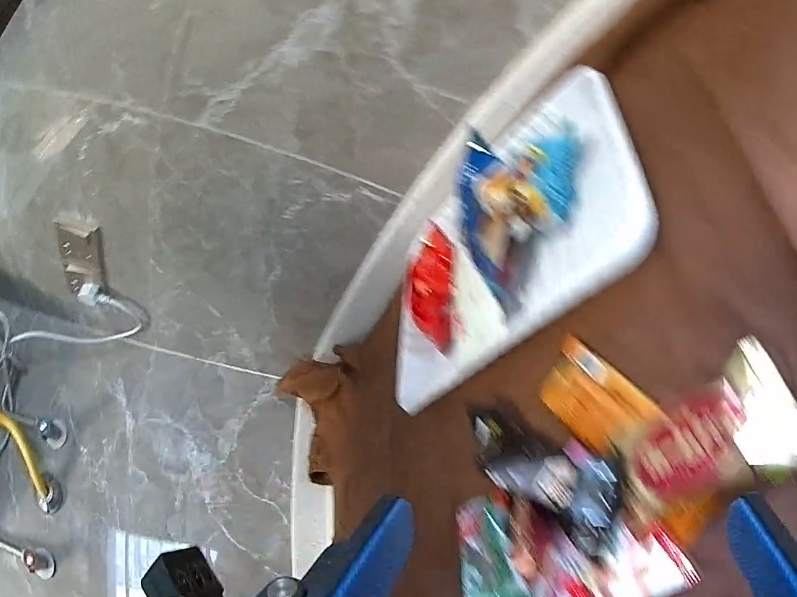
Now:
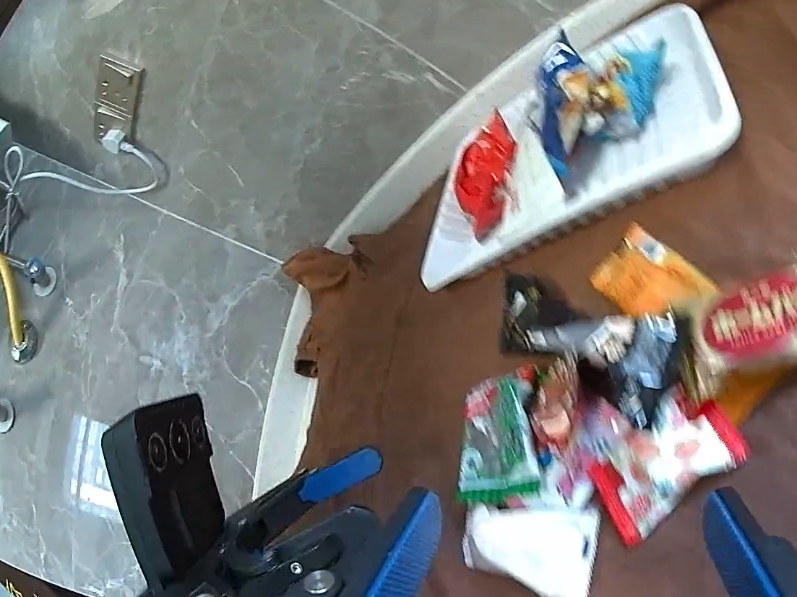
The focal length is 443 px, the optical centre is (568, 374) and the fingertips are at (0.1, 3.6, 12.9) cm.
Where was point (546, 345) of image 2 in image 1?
[504, 486]
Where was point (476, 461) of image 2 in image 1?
[475, 577]
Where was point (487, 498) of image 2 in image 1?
out of view
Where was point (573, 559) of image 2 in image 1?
out of view
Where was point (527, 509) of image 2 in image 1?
out of view
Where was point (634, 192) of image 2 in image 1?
[569, 301]
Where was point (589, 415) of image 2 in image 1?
[557, 540]
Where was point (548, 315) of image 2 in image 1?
[509, 445]
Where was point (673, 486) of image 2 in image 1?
out of view
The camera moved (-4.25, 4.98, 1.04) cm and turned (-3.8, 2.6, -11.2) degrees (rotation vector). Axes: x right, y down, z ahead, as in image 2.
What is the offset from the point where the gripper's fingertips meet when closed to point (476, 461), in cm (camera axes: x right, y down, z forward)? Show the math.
In image 1: (475, 577)
Lens distortion: too large to triangulate
Estimated depth ≈ 26.3 cm
Right of the camera ≈ -5.6 cm
Down from the camera ≈ 5.3 cm
From the fingertips = (right, down, depth) - fingertips = (-5.6, 5.3, 26.3) - (0.1, 3.6, 12.9) = (-5.7, 1.7, 13.4) cm
Between the fingers? no
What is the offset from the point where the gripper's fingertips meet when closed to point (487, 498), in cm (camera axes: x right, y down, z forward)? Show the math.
In image 1: out of view, so can't triangulate
Estimated depth ≈ 24.7 cm
Right of the camera ≈ -4.7 cm
Down from the camera ≈ 7.2 cm
From the fingertips = (right, down, depth) - fingertips = (-4.7, 7.2, 24.7) - (0.1, 3.6, 12.9) = (-4.8, 3.6, 11.8) cm
Between the fingers? no
